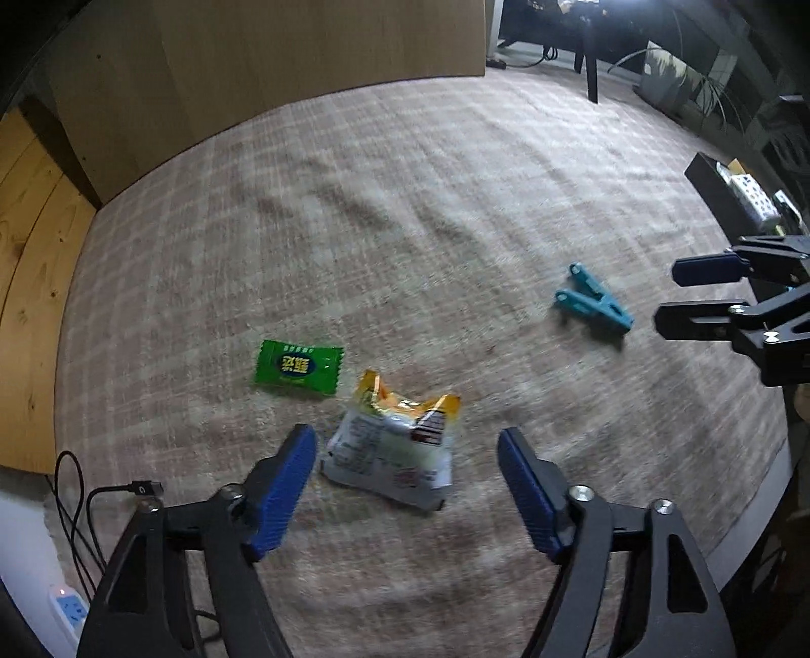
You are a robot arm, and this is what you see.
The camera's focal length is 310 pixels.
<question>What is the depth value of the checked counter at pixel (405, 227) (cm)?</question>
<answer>About 19 cm from the camera.</answer>
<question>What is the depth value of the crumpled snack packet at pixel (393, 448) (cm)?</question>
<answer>About 13 cm from the camera.</answer>
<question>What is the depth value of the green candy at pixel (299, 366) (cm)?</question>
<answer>About 16 cm from the camera.</answer>
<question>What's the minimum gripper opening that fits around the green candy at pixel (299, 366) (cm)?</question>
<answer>Something like 2 cm.</answer>
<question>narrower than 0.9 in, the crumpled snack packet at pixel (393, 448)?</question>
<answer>No.</answer>
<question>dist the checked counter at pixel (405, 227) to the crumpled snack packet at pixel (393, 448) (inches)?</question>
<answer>I get 5 in.</answer>
